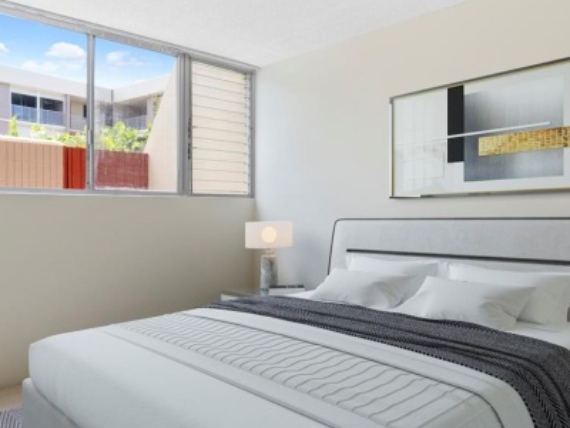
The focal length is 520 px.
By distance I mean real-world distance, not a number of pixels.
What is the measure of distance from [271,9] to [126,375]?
2793mm

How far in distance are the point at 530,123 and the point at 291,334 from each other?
205cm

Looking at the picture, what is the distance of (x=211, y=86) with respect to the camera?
499cm

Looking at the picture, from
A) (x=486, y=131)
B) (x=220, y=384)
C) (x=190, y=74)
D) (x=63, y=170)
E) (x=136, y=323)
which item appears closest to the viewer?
(x=220, y=384)

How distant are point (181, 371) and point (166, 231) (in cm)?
275

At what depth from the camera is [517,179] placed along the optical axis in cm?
325

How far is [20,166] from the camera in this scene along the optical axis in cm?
386

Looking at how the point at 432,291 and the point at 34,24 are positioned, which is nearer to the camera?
the point at 432,291

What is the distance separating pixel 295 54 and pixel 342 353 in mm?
3394

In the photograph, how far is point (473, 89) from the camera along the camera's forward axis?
11.4 ft

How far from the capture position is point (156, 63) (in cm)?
466

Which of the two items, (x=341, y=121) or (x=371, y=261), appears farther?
(x=341, y=121)

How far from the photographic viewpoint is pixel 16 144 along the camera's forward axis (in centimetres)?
382

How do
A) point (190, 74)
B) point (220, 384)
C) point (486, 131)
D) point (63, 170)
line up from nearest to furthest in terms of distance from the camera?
point (220, 384)
point (486, 131)
point (63, 170)
point (190, 74)

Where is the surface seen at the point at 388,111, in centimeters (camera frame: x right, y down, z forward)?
(81, -78, 402)

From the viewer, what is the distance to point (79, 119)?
163 inches

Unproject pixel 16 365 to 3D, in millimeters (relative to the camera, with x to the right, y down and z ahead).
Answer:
(-1892, 1078, 3741)

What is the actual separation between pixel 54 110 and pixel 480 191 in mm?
3154

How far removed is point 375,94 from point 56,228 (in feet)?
8.62

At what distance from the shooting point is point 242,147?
17.1 ft

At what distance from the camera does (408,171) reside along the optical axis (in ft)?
12.7

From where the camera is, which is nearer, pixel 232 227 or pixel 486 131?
pixel 486 131

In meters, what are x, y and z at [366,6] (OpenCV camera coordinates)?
(0.58, -1.44, 3.66)
